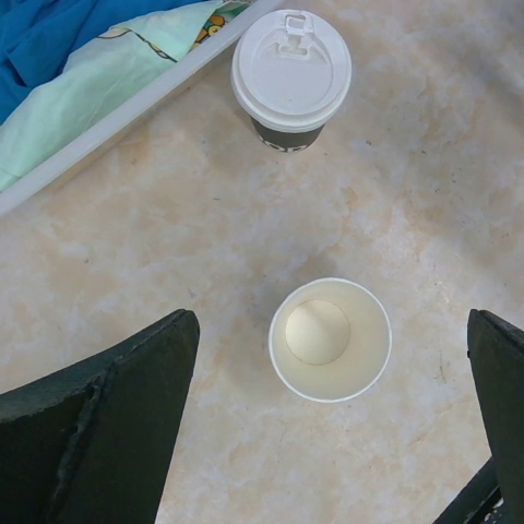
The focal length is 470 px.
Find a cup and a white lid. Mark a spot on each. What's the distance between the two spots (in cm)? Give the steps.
Cup: at (331, 324), depth ~ 44.5 cm
White lid: at (293, 60), depth ~ 34.3 cm
Difference across the image ~ 20.8 cm
Depth difference = 44.5 - 34.3 = 10.2 cm
Total distance = sqrt(difference across the image**2 + depth difference**2) = sqrt(20.8**2 + 10.2**2) = 23.2 cm
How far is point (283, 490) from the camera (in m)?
0.428
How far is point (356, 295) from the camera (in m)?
0.363
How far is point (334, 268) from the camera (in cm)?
45.3
